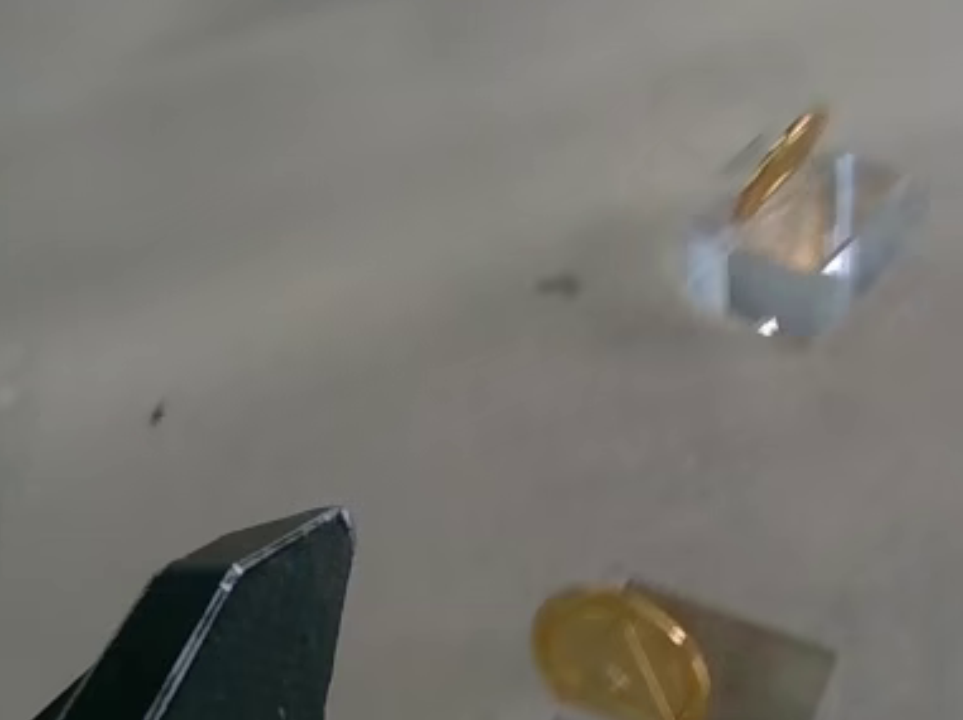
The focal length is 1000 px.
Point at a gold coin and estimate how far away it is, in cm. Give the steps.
Position in the image: (615, 658)
Edge pixels: (535, 623), (708, 688)
Size in the image = √((708 - 535)² + (688 - 623)²) = 185 px
Real size ≈ 2.4 cm
Depth = focal length · real size / size in the image = 1000 · 2.4 / 185 = 13.0 cm
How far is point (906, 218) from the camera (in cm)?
19.6
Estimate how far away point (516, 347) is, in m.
0.194
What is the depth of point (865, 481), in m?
0.162
